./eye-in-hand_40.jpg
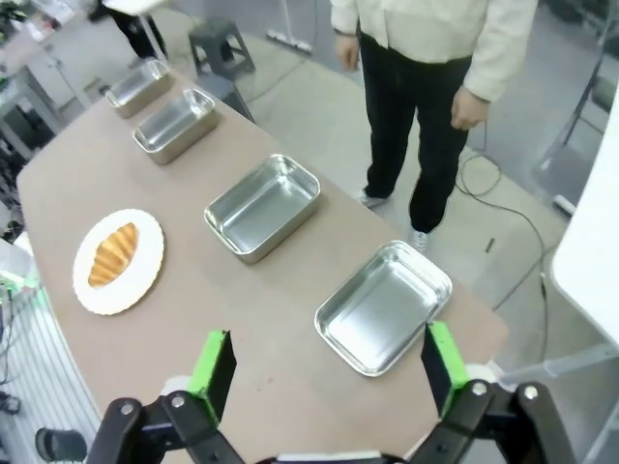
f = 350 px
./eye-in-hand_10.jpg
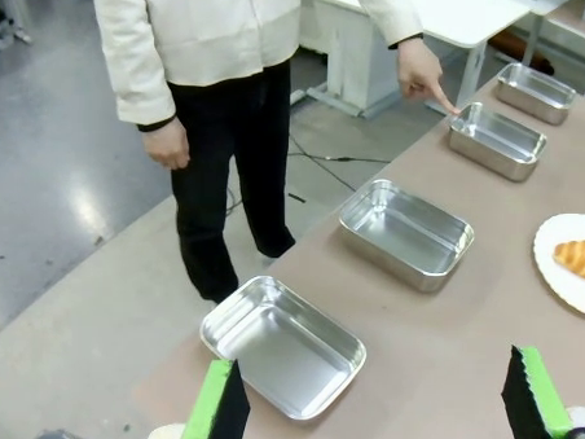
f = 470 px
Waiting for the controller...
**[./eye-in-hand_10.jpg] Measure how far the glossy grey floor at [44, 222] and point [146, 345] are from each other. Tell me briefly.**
Around 88.3 cm.

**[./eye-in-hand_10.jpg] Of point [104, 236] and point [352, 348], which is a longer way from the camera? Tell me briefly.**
Point [104, 236] is the more distant one.

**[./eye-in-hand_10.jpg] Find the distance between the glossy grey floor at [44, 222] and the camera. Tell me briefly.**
199.8 cm from the camera.

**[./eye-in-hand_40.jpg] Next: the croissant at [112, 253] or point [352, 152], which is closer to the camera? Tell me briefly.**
Closer: the croissant at [112, 253]

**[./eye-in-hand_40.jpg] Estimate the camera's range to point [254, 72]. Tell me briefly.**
About 226.8 cm.

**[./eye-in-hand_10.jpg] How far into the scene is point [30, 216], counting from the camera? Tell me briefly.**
It's about 202.2 cm away.

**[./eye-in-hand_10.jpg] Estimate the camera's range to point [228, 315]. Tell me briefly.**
57.3 cm or so.

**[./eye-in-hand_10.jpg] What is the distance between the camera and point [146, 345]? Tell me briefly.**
Roughly 157.7 cm from the viewpoint.

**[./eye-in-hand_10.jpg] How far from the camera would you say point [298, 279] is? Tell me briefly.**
That's 66.6 cm.

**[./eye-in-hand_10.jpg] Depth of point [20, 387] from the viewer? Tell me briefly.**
It's 143.9 cm away.

